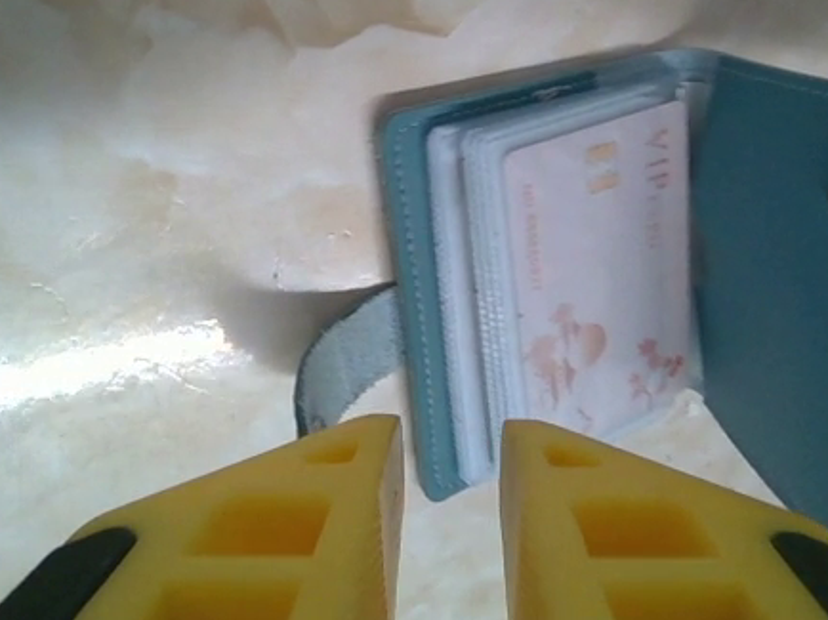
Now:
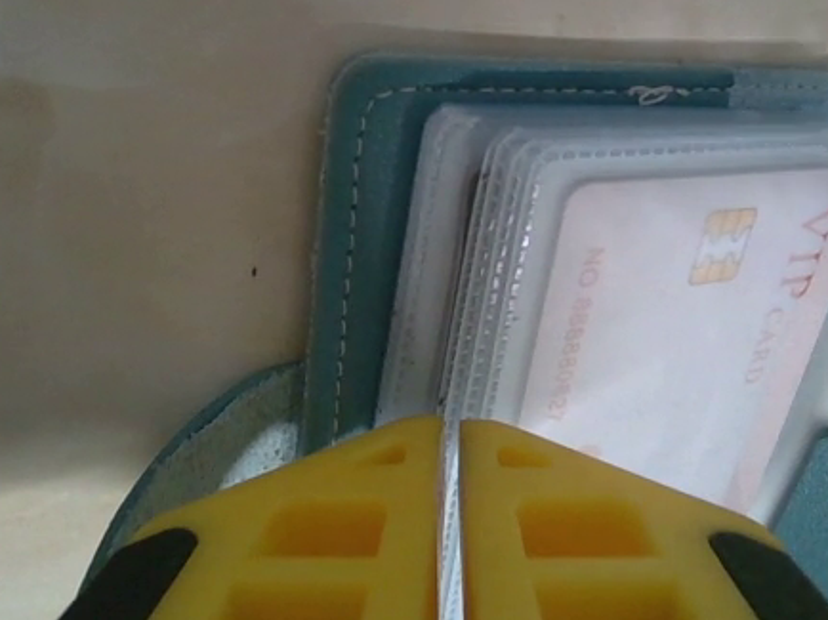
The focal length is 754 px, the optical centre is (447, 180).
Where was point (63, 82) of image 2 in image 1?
[182, 172]
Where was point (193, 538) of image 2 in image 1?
on the gripper
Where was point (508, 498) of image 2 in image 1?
on the gripper
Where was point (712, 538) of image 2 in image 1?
on the gripper
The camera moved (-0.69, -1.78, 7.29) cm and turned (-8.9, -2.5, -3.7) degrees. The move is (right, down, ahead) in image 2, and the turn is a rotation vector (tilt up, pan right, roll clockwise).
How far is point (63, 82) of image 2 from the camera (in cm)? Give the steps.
Match in image 1: (182, 172)
Lens distortion: small
Corrected for the turn = (182, 172) rotated by (8.9, 2.5, 3.7) degrees = (220, 39)
Shift in x = 220 - 63 = 157 px
Pixels from centre = 220 - 447 = -227 px
Depth = (focal length × move right - pixels from centre × move ahead) / shift = (754 × (-0.69) - (-227) × 7.29) / 157 = (-520.26 - (-1654.83)) / 157 = 1134.57 / 157 = 7.2 cm
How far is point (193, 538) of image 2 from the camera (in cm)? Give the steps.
Match in image 1: it moves with the camera, so can't triangulate
Depth by eye ≈ 6.4 cm
